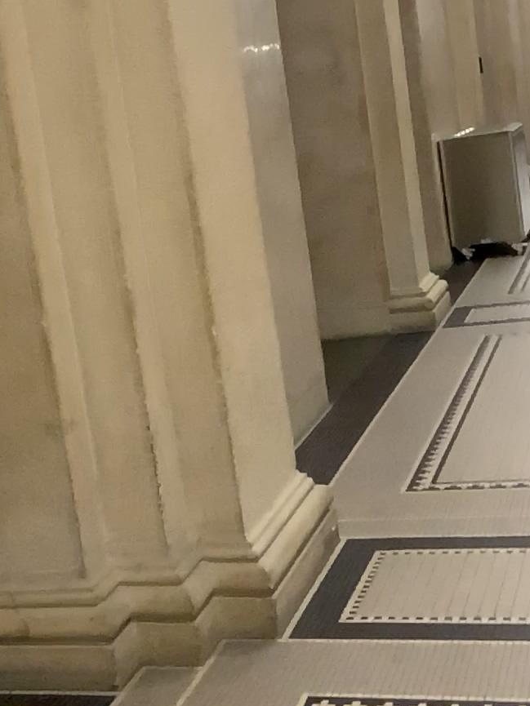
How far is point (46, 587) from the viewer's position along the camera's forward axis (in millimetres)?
3668

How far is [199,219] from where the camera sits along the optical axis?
12.4ft

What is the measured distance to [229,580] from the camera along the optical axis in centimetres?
378

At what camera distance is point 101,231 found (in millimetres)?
3636

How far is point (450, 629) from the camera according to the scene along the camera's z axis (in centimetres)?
367

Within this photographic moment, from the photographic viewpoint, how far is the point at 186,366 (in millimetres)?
3823

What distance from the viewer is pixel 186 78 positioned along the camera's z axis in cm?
366
